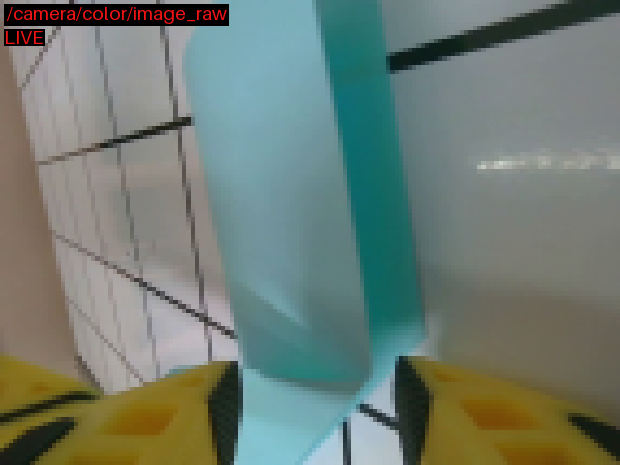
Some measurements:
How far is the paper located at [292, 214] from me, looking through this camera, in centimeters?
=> 12.0 centimeters.
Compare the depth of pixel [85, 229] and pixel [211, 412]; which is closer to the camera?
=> Pixel [211, 412].
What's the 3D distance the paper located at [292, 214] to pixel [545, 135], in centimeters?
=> 7.1 centimeters.
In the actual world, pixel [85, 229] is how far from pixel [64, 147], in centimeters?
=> 8.7 centimeters.
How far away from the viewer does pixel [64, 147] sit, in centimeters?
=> 38.5 centimeters.
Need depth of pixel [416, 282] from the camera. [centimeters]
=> 9.8 centimeters.
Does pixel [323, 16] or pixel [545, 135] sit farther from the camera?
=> Pixel [323, 16].
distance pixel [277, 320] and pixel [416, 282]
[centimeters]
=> 6.0 centimeters.
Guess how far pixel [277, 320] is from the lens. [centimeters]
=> 13.9 centimeters.
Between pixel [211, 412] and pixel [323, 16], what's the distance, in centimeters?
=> 9.3 centimeters.
